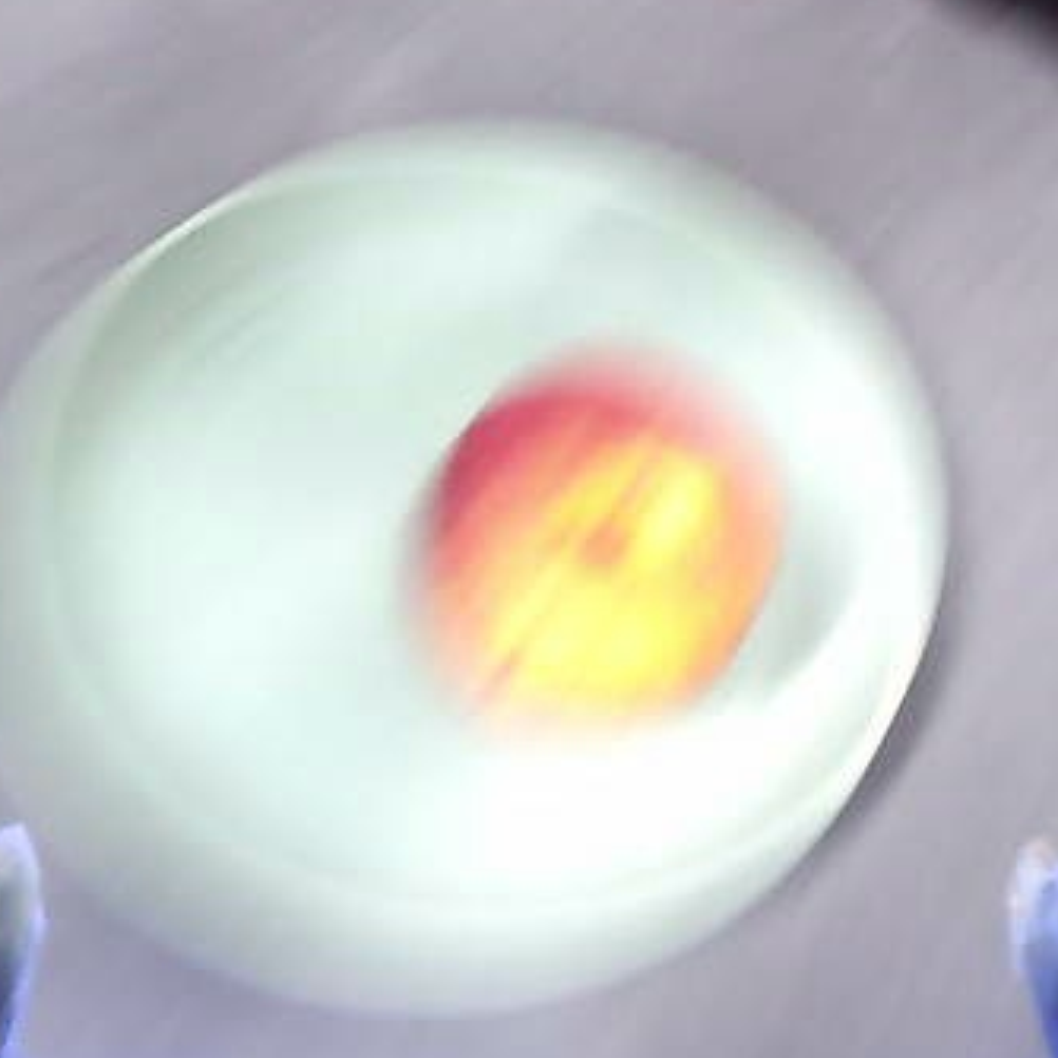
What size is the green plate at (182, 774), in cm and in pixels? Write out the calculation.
True span ≈ 23.1 cm
Edges: (79, 875), (838, 261)
Apparent span = √((838 − 79)² + (875 − 261)²) = 976 px
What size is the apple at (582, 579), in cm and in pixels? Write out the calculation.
True span ≈ 7.0 cm
Edges: (519, 719), (670, 388)
Apparent span = √((670 − 519)² + (719 − 388)²) = 364 px
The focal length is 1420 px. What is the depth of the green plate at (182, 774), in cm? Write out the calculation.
Depth = focal length × true span / apparent span = 1420 × 23.1 / 976 = 33.6 cm
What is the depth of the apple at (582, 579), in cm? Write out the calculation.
Depth = focal length × true span / apparent span = 1420 × 7.0 / 364 = 27.3 cm
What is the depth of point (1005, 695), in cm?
31.8
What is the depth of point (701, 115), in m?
0.375
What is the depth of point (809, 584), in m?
0.327
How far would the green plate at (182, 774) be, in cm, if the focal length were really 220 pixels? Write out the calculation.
Depth = focal length × true span / apparent span = 220 × 23.1 / 976 = 5.2 cm
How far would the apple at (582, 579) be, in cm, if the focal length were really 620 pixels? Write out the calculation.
Depth = focal length × true span / apparent span = 620 × 7.0 / 364 = 11.9 cm
